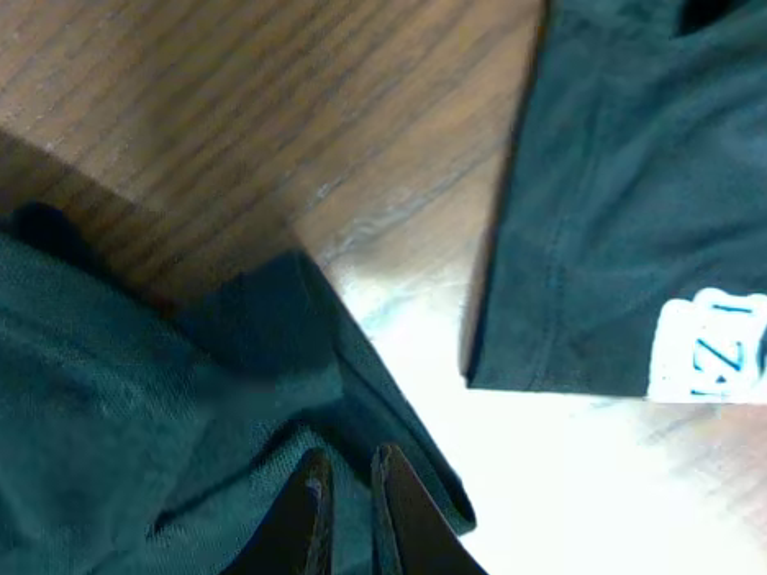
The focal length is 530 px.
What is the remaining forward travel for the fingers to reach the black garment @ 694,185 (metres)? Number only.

0.055

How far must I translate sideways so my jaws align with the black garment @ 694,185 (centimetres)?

8.3 to the right

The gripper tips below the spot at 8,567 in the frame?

no

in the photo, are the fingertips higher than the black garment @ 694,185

no

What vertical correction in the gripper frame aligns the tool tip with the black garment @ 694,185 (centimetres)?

4.2 up

